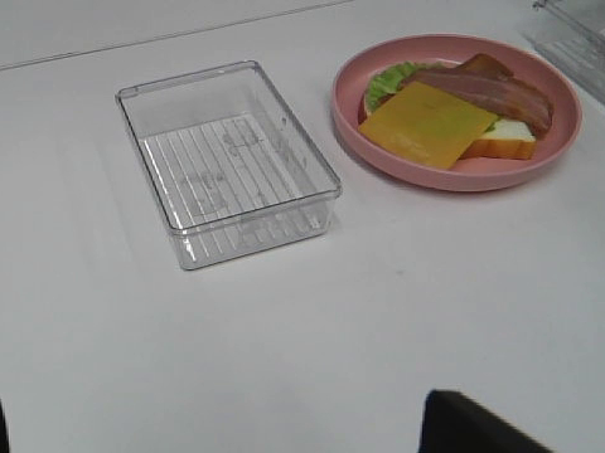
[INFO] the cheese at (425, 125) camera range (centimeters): 53
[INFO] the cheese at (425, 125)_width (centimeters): 8
